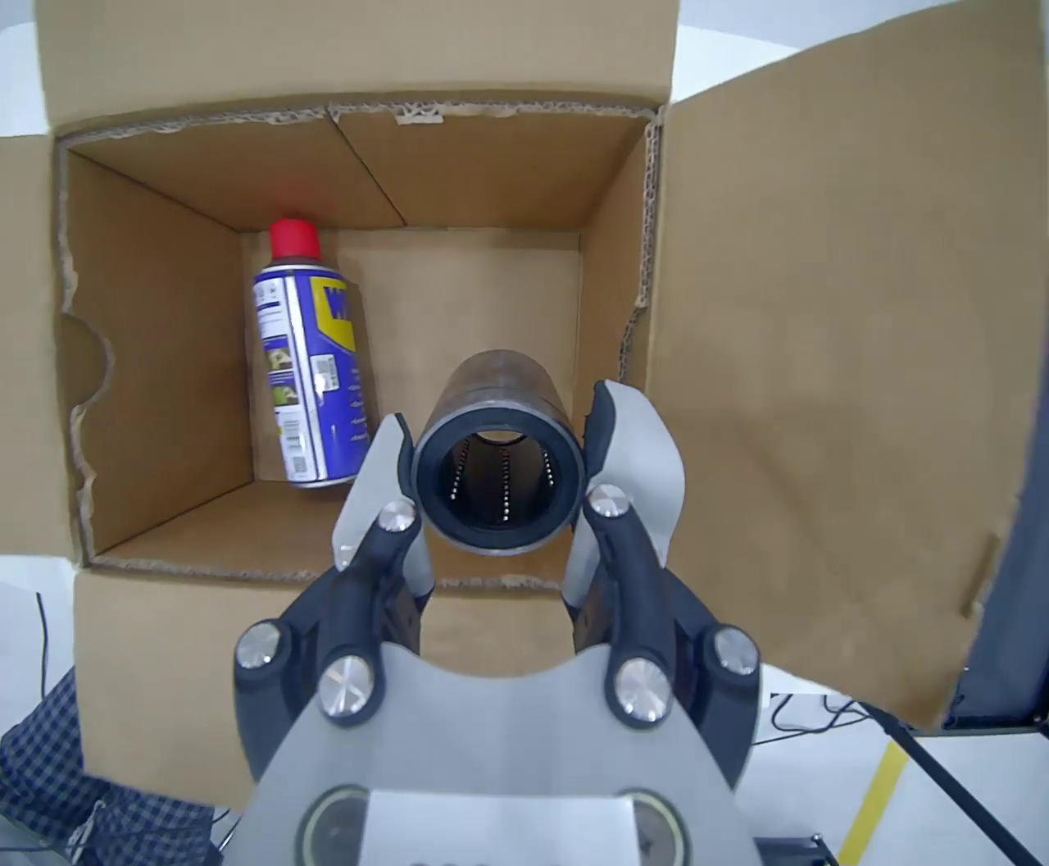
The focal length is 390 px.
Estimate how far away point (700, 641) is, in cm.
7.0
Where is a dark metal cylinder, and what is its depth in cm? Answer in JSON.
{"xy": [492, 379], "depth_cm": 12.1}
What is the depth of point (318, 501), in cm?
29.9
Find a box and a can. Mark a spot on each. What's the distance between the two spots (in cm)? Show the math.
Box: pixel (778, 326), depth ≈ 13.9 cm
Can: pixel (310, 370), depth ≈ 27.2 cm
Offset in the image plane ≈ 23.8 cm
Depth offset = 27.2 − 13.9 = 13.3 cm
Distance = √(offset in the image plane² + depth offset²) = √(23.8² + 13.3²) = 27.3 cm
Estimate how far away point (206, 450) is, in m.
0.299
